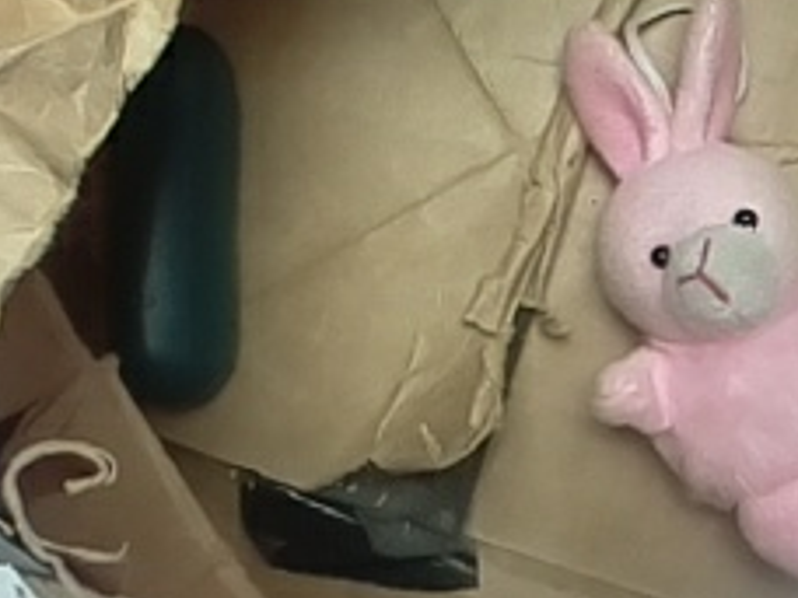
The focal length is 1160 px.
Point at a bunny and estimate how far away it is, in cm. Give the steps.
Location: (757, 386)
Edges: (653, 79), (789, 571)
Size in the image = √((789 − 653)² + (571 − 79)²) = 510 px
Actual size ≈ 9.4 cm
Depth = focal length × actual size / size in the image = 1160 × 9.4 / 510 = 21.4 cm
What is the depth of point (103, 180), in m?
0.231
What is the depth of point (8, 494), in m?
0.121
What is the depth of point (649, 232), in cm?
20.6
